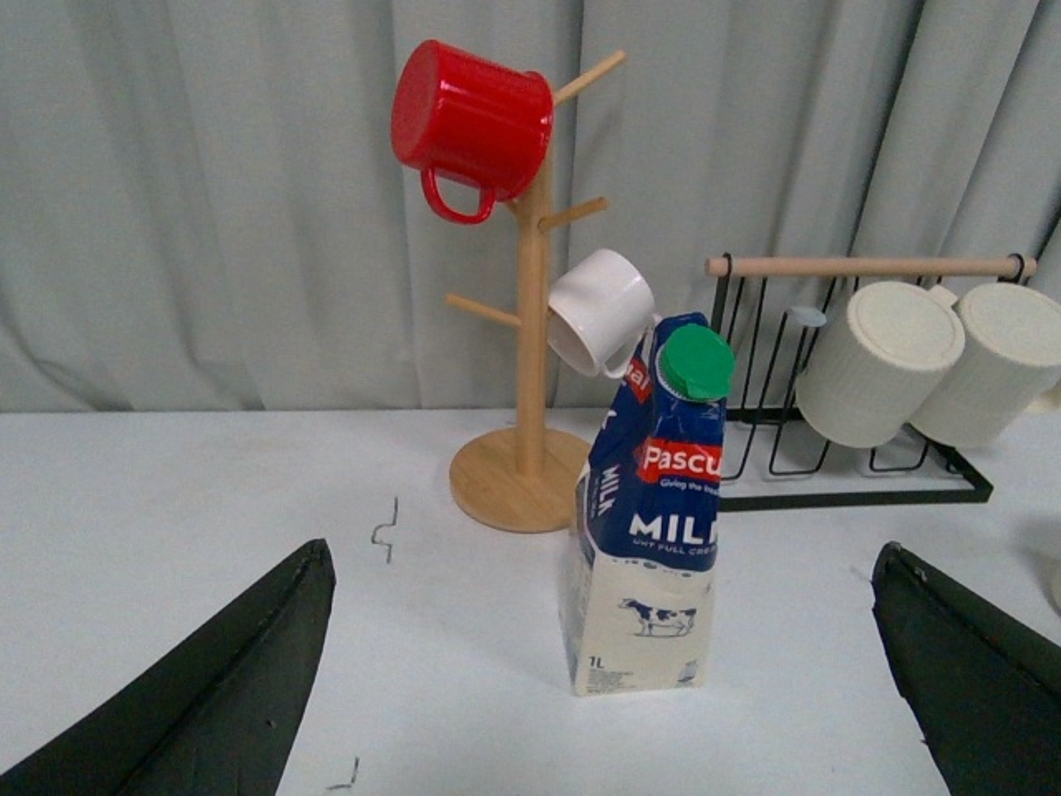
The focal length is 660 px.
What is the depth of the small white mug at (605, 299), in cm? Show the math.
True size ≈ 8.7 cm
Edges: (567, 364), (628, 261)
Apparent size = √((628 − 567)² + (364 − 261)²) = 120 px
Depth = focal length × true size ÷ apparent size = 660 × 8.7 ÷ 120 = 47.8 cm
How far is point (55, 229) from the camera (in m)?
0.487
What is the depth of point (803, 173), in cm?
49.8
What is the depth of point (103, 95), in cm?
43.8
